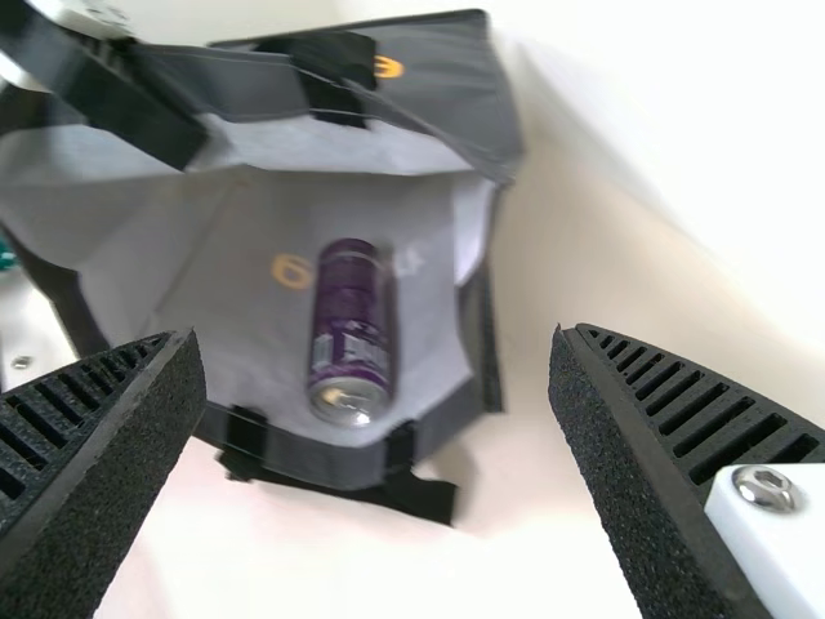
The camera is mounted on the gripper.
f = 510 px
[request] Taking x as the pixel column, increasing rightward, which object would argmax over x return: the black strip @ (x=84, y=70) or the can @ (x=348, y=383)?
[reply] The can.
[request] In the camera image, is it false that the black strip @ (x=84, y=70) isn't on the can @ (x=348, y=383)'s left?
[reply] Yes.
